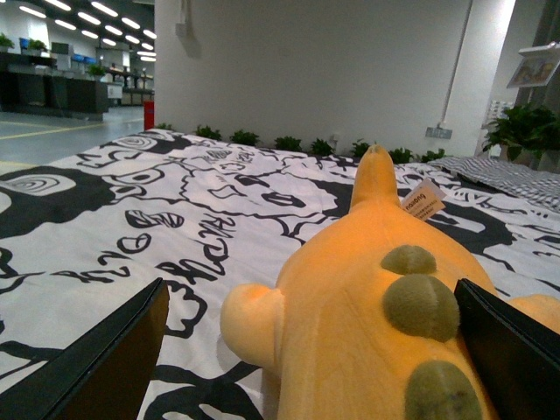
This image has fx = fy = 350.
1. Could you estimate how far the plush toy at (350, 325) is from the camera, in metres? A rough figure will do. Number only.
0.11
2. closer one? pixel (251, 168) / pixel (109, 379)
pixel (109, 379)
3. So is pixel (105, 182) further from the camera than 0.4 m, would you say? Answer yes or no.
yes
4. What's the camera's distance to pixel (371, 335), in metres? A rough figure will do. Number only.
0.10
5. camera to pixel (418, 380) distance pls
Measure in metres. A rough figure will do. Number only.
0.09
6. What's the length of the vector from the plush toy at (350, 325) to pixel (105, 182), in metres? A rough figure will do. Number only.
0.64
7. If I'm looking through this camera, how far away is pixel (414, 304), in metres? A rough figure will do. Number only.
0.10
8. What's the distance to pixel (225, 314) from the camera position, in metres? A rough figure will do. Number only.
0.19
